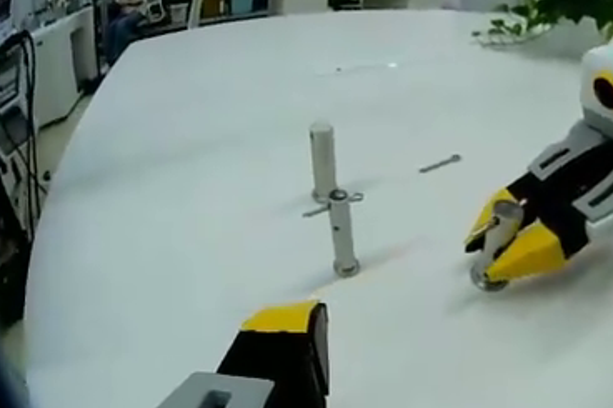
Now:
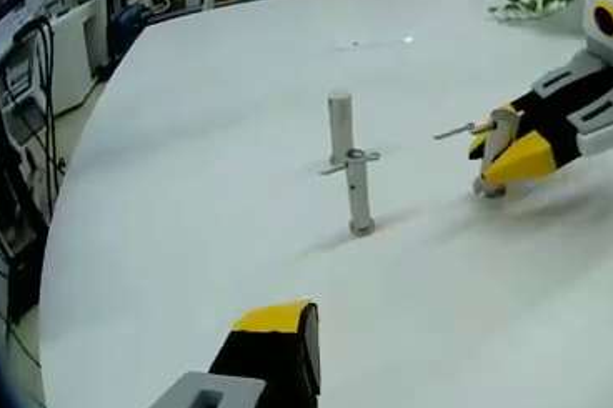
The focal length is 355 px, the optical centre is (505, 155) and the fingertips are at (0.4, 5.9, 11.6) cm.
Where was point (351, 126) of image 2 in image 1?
[334, 162]
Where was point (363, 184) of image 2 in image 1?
[347, 225]
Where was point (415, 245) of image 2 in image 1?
[405, 287]
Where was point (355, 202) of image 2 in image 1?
[339, 243]
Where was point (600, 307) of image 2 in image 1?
[599, 357]
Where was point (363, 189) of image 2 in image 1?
[347, 230]
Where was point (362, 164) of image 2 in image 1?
[345, 205]
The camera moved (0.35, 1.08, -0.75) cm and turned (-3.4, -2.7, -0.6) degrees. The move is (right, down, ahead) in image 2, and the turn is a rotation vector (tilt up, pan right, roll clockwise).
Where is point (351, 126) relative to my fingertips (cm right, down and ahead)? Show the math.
In image 1: (334, 162)
Lens distortion: too large to triangulate
Depth by eye ≈ 27.3 cm
Right of the camera ≈ -12.7 cm
Down from the camera ≈ -2.4 cm
Offset = (right, down, depth) − fingertips = (-12.7, -2.4, 27.3) − (0.4, 5.9, 11.6) = (-13.1, -8.3, 15.7) cm
Is that point where the fingertips would close? no
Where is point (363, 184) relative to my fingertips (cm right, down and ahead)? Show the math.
In image 1: (347, 225)
Lens distortion: too large to triangulate
Depth by eye ≈ 20.9 cm
Right of the camera ≈ -8.9 cm
Down from the camera ≈ 1.8 cm
Offset = (right, down, depth) − fingertips = (-8.9, 1.8, 20.9) − (0.4, 5.9, 11.6) = (-9.3, -4.1, 9.3) cm
Is that point where the fingertips would close? no
